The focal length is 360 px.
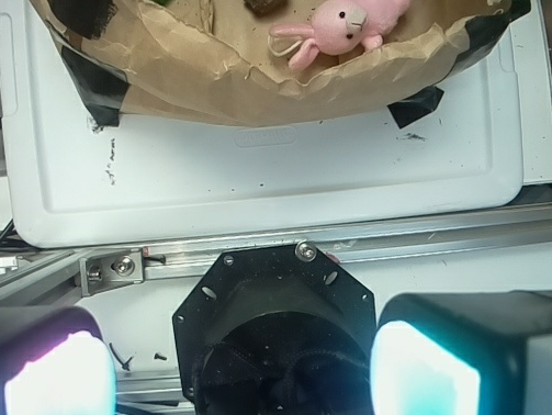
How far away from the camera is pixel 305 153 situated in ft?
0.966

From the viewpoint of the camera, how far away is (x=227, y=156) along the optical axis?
288 mm

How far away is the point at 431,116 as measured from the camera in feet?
1.000

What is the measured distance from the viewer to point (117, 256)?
27.2cm

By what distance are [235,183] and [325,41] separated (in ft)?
0.411

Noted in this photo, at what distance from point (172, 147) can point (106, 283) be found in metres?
0.120

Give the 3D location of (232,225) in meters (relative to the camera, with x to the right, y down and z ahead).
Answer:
(-0.034, 0.014, 0.288)

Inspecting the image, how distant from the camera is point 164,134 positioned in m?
0.282

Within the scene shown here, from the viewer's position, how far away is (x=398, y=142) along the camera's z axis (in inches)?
11.88

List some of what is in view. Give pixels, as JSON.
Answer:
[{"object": "metal rail", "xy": [336, 251]}]

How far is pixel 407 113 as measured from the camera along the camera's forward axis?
0.922 feet

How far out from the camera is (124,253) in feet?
0.897

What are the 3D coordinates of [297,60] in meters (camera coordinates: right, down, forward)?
(0.017, -0.109, 0.269)

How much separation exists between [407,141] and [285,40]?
0.414 feet

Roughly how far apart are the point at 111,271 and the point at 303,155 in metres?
0.179
